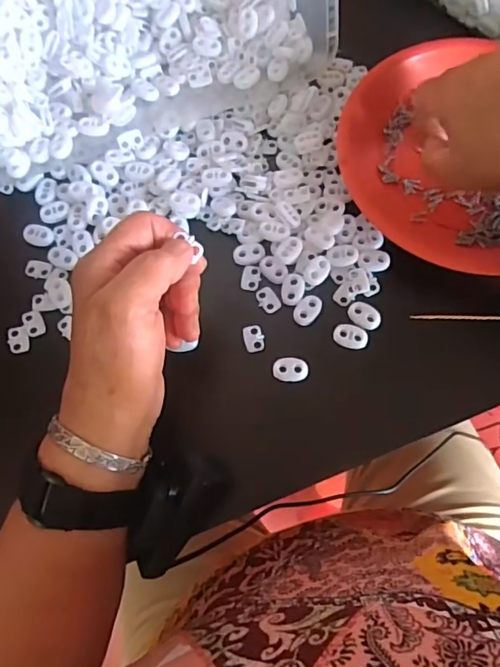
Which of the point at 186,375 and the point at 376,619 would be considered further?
the point at 186,375

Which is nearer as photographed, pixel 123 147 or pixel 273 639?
pixel 273 639

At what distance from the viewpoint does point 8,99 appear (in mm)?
379

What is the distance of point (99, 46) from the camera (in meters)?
0.40

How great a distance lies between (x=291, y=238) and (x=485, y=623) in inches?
9.98

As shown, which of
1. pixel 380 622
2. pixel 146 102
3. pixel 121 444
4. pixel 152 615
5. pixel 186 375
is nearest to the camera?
pixel 380 622

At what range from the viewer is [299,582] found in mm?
316

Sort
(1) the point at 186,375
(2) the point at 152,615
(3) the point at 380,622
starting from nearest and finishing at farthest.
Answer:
(3) the point at 380,622, (1) the point at 186,375, (2) the point at 152,615

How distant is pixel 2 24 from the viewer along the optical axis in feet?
1.27

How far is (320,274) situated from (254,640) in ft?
0.74

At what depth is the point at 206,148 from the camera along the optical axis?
39.7 cm

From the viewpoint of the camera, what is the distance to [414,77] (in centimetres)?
39.9

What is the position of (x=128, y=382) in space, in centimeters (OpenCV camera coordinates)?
(-5.7, 2.3, 24.4)

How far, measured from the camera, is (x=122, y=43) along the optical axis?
0.40 metres

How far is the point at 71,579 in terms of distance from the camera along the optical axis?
273 millimetres

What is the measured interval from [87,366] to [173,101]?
10.18 inches

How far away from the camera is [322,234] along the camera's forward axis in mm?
365

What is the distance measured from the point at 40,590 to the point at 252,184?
0.955 feet

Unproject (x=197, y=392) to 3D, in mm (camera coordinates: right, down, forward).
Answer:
(-36, 41, 359)

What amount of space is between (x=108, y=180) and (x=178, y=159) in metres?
0.06

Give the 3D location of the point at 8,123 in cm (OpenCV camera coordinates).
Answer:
(-17.3, -15.1, 37.3)

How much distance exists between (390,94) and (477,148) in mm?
126

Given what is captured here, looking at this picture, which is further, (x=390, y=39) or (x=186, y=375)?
(x=390, y=39)
